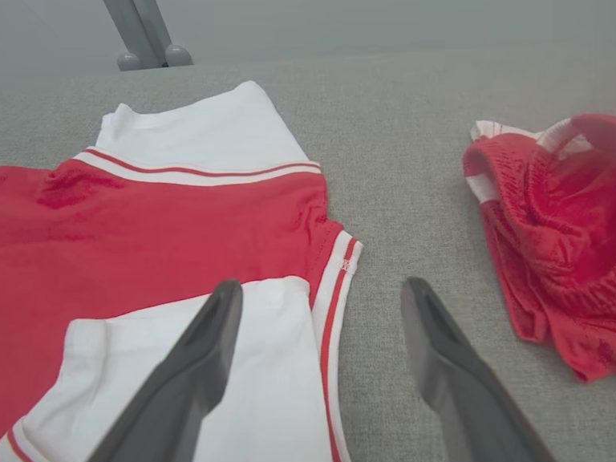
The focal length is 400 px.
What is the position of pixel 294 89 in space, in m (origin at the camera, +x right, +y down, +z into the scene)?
(-0.011, -0.113, 0.315)

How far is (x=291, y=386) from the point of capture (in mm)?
162

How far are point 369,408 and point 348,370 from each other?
0.059ft

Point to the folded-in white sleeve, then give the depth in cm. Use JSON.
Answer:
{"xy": [253, 384], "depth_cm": 16.6}

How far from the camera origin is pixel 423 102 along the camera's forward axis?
0.29m

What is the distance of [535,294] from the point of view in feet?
0.59

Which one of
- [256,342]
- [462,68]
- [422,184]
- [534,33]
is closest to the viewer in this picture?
[256,342]

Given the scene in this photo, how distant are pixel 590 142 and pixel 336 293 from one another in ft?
0.51

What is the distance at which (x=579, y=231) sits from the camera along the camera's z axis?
0.17 m

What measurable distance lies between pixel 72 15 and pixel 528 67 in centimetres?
61.9

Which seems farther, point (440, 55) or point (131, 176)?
point (440, 55)

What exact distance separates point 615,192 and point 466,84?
15.0cm

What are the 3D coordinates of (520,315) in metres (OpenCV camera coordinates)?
(0.098, 0.039, 0.182)

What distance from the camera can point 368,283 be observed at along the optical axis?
0.663 ft

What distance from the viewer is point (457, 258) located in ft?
0.67

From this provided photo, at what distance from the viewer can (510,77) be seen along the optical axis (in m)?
0.30

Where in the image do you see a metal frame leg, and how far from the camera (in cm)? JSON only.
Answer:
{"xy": [132, 7], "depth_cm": 57.5}

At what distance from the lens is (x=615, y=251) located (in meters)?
0.16

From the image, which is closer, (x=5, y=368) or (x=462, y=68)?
(x=5, y=368)
